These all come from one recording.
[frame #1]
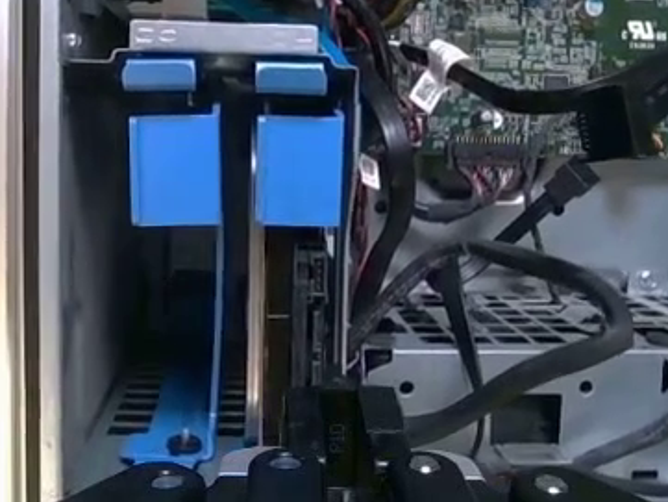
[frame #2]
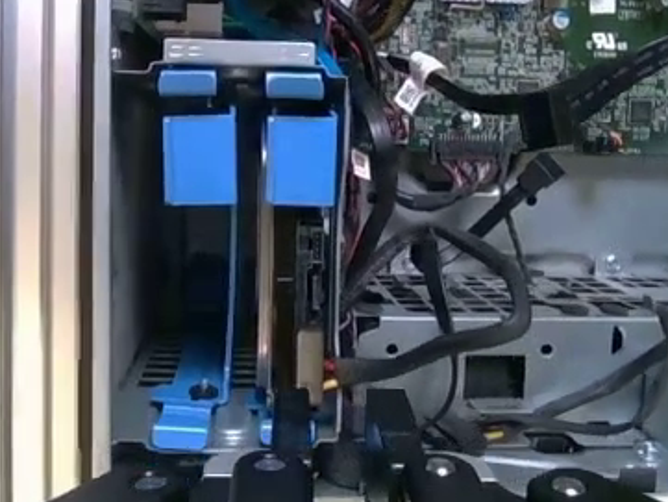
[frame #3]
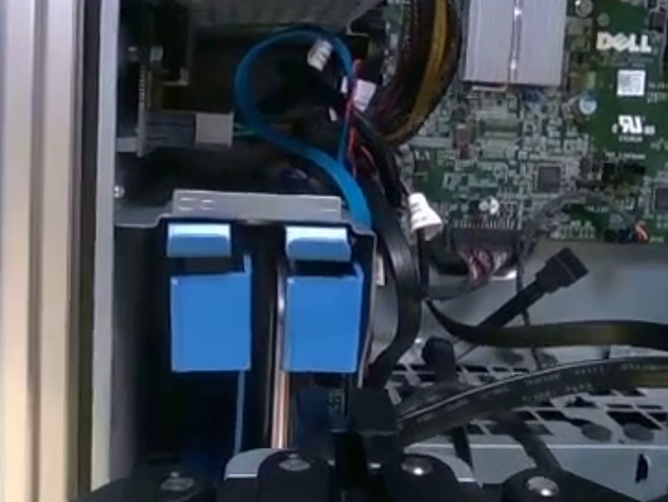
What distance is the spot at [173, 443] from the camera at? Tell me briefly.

It's 30 cm away.

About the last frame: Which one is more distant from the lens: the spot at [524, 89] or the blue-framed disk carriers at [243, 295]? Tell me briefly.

The spot at [524, 89] is further away.

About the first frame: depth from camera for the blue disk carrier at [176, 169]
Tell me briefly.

17 cm, roughly.

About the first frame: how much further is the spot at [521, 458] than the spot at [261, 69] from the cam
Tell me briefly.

Looks like 8 cm.

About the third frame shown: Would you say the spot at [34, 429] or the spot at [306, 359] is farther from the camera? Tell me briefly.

the spot at [34, 429]

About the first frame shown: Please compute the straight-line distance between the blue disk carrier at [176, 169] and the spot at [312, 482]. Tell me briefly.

It comes to 8 cm.

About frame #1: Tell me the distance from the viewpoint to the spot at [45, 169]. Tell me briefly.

Looks like 15 cm.

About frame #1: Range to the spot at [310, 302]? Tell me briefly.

Depth: 18 cm.

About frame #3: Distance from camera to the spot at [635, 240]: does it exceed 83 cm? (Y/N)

N

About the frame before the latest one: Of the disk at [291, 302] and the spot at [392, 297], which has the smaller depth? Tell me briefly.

That's the disk at [291, 302].

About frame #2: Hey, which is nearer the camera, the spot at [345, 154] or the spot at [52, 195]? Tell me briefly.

That would be the spot at [345, 154].

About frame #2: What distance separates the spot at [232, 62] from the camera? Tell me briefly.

That's 21 cm.

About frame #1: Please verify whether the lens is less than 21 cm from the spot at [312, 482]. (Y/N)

Y

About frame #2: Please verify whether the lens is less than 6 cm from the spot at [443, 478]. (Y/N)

N

